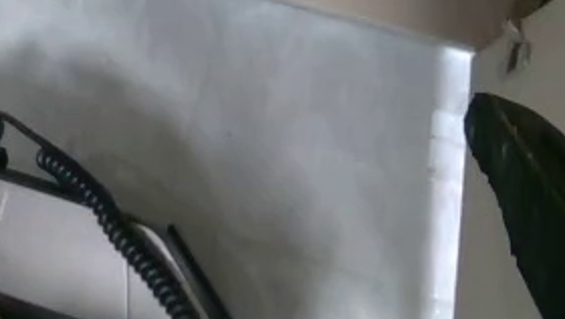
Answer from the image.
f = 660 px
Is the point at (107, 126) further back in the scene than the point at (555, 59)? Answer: yes
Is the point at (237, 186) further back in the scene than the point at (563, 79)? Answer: yes
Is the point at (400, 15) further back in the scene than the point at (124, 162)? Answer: no
